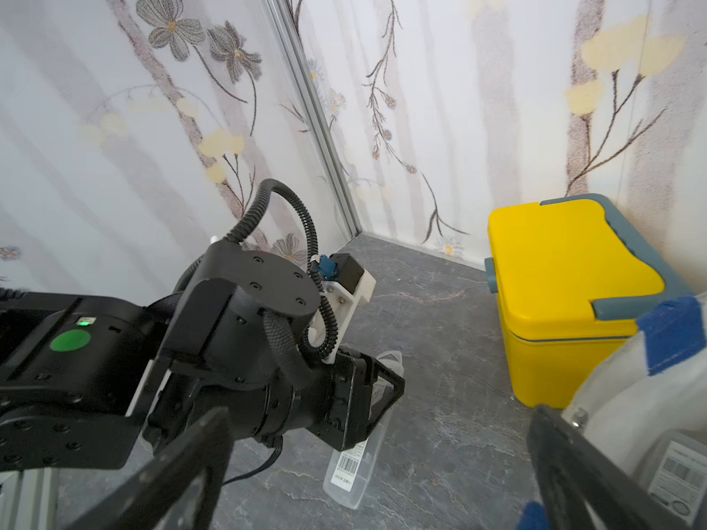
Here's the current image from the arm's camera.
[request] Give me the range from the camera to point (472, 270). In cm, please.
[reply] Estimated at 59.4cm.
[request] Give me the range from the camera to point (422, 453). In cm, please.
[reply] Estimated at 36.9cm.
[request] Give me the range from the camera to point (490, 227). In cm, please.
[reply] Estimated at 40.8cm.
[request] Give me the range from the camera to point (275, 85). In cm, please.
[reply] Estimated at 67.0cm.
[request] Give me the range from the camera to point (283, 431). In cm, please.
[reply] Estimated at 22.4cm.
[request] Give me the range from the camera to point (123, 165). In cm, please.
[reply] Estimated at 55.8cm.
